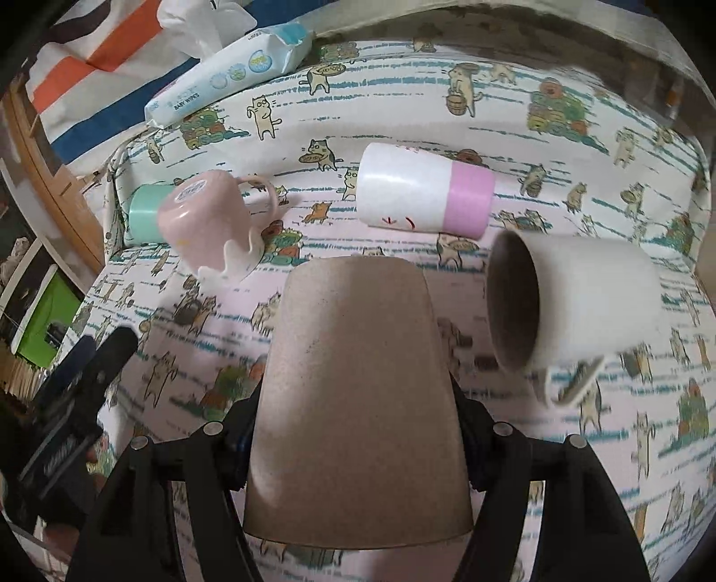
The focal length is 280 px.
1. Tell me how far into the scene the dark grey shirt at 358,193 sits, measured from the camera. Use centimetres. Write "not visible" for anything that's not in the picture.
not visible
2. Point to a beige cup, then give the depth in centimetres. Write "not visible" for anything that's not in the picture.
358,403, 7.1 cm
